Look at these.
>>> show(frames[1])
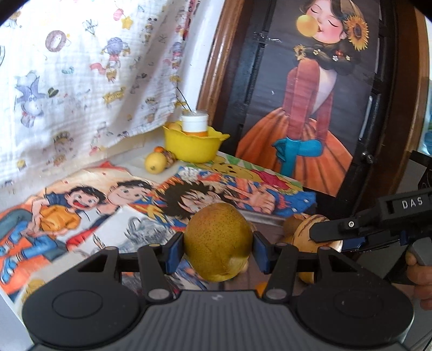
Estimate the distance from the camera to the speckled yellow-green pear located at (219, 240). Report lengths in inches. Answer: 4.7 in
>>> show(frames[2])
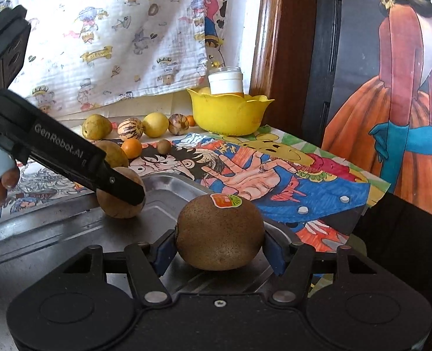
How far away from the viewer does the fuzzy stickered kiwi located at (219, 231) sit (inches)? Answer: 4.6 in
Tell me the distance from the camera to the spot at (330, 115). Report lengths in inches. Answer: 26.3 in
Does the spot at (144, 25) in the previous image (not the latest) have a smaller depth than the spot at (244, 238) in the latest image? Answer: no
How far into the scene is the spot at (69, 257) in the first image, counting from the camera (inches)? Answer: 7.4 in
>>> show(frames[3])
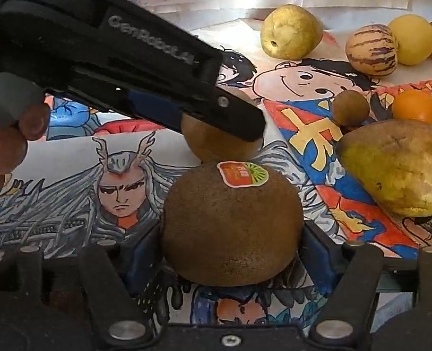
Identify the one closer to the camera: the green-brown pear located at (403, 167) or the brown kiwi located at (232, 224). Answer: the brown kiwi
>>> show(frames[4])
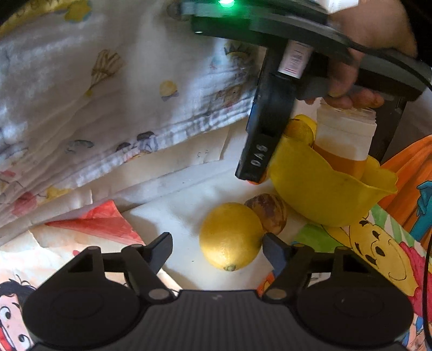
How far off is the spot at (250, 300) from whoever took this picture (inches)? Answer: 2.2 in
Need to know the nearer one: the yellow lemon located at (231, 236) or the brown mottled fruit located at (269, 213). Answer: the yellow lemon
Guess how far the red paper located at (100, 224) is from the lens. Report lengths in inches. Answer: 6.4 in
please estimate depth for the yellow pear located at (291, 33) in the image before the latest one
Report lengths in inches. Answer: 11.8 in
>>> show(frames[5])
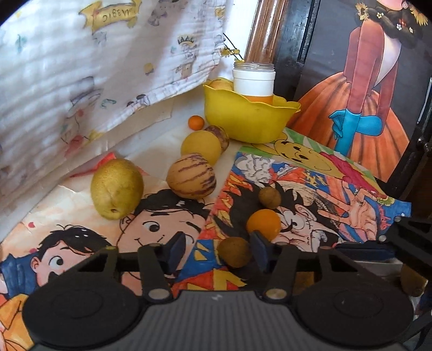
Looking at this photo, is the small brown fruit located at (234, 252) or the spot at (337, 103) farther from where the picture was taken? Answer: the spot at (337, 103)
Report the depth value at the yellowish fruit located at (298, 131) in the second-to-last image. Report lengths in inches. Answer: 9.3 in
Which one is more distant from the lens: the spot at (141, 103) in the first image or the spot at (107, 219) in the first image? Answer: the spot at (141, 103) in the first image
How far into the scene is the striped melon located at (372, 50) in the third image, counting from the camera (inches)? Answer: 10.9 in
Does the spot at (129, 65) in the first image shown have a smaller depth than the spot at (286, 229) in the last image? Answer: no
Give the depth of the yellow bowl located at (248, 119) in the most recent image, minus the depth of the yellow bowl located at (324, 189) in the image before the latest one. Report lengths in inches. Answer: 5.3 in
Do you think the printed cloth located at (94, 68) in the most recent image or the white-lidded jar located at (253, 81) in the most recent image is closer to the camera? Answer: the printed cloth
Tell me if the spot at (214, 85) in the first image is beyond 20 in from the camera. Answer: yes
